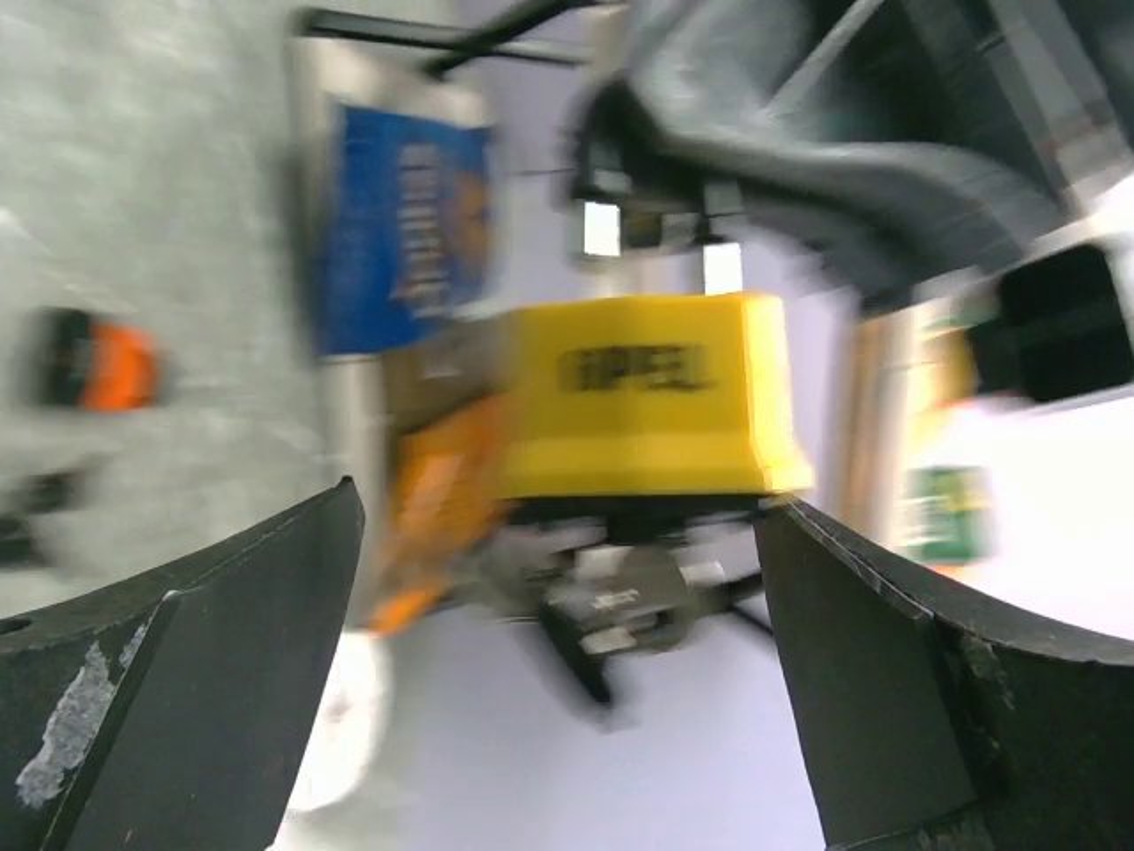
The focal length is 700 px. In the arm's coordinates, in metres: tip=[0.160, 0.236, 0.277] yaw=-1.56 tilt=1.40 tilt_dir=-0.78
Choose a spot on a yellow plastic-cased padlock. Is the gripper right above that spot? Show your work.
Yellow plastic-cased padlock: pixel (644, 394)
Spot straight below the gripper: left of the picture
Offset right in the picture ≈ -0.034 m (measured parallel to the ground, though from here the point appears right of the landing spot)
Offset up in the picture ≈ 0.026 m
Picture right, in the arm's axes = (cos(yaw), sin(yaw)) = (cos(-1.56), sin(-1.56)) = (0.011, -1.000)
Picture up, in the arm's axes = (-sin(yaw), cos(yaw)) = (1.000, 0.011)
Move = offset right · picture right + offset up · picture up = -0.034 · (0.011, -1.000) + 0.026 · (1.000, 0.011) = (0.026, 0.034) m
New position = tip + move = (0.160, 0.236) + (0.026, 0.034) = (0.186, 0.270) m
Length of the move = √(0.026² + 0.034²) = 0.043 m
Lined up (within 0.02 m)? 0.043 ≥ 0.02, so no
